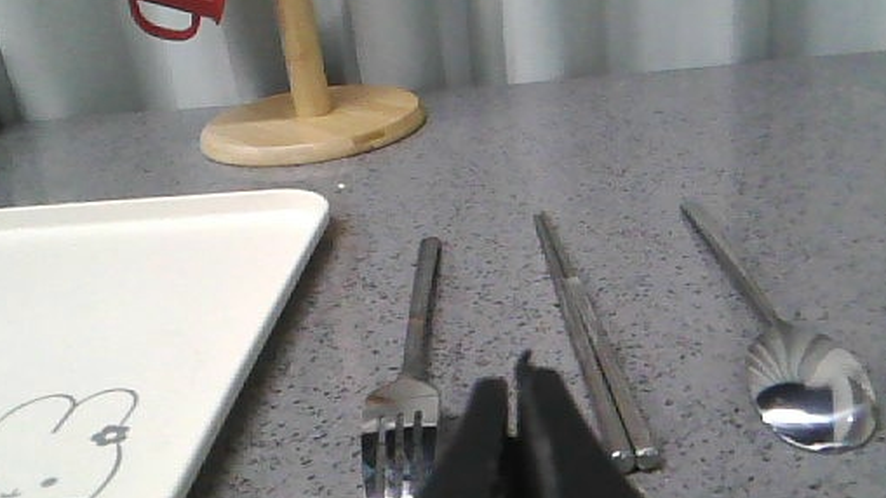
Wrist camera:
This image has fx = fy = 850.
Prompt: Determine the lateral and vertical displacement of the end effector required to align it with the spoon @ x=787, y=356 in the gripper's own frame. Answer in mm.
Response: right by 90 mm, down by 77 mm

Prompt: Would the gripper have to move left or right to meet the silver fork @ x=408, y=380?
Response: left

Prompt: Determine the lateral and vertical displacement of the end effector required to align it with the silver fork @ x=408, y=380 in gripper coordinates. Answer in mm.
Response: left by 35 mm, down by 80 mm

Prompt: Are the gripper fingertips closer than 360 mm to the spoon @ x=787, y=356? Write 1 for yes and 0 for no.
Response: 1

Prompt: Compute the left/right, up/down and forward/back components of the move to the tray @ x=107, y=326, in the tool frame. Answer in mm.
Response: left by 167 mm, down by 101 mm, forward by 214 mm

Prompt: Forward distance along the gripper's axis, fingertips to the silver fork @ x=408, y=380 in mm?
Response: 142 mm

